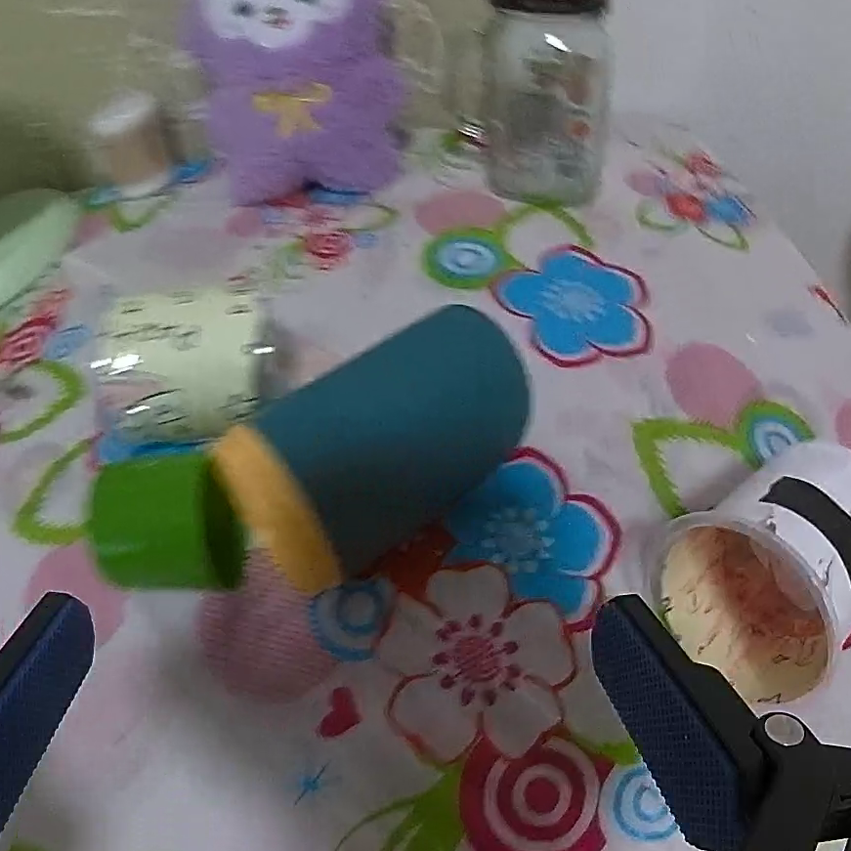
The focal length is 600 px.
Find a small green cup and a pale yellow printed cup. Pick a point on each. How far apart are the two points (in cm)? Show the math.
Small green cup: at (161, 528), depth ≈ 19.0 cm
Pale yellow printed cup: at (181, 366), depth ≈ 22.7 cm
Offset in the image plane ≈ 5.7 cm
Depth offset = 22.7 - 19.0 = 3.7 cm
Straight-line distance = √(offset in the image plane² + depth offset²) = √(5.7² + 3.7²) = 6.8 cm
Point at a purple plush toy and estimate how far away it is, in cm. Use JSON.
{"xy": [293, 44], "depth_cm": 31.4}
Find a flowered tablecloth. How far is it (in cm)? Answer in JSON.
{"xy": [445, 835], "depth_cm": 15.6}
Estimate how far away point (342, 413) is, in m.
0.187
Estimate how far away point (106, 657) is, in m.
0.211
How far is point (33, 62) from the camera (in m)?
0.382
